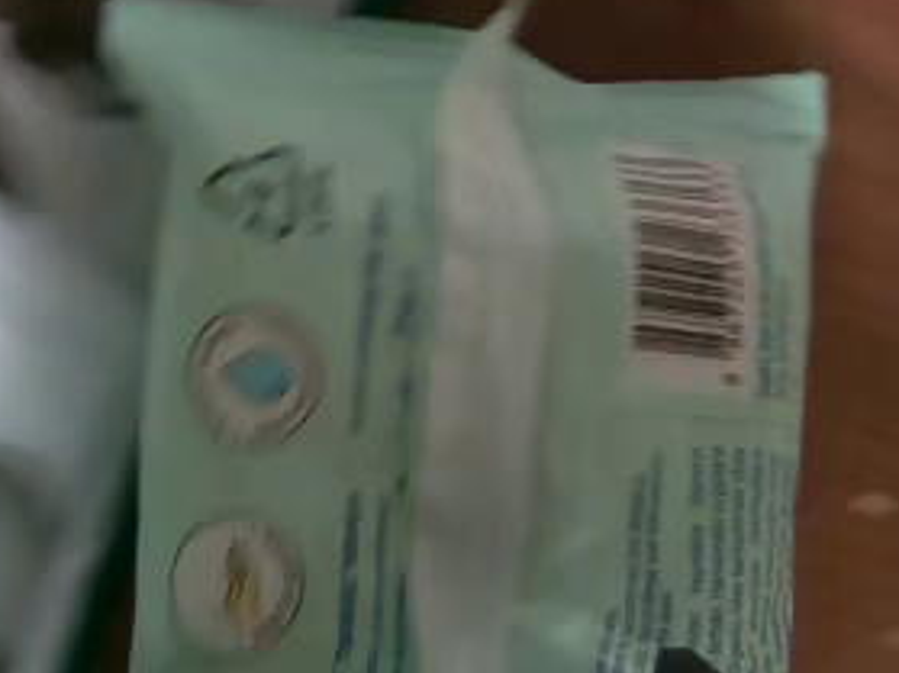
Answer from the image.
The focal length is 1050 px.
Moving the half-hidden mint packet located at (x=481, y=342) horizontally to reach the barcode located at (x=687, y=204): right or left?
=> right
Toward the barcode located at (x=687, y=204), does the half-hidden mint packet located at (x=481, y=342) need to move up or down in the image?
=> up
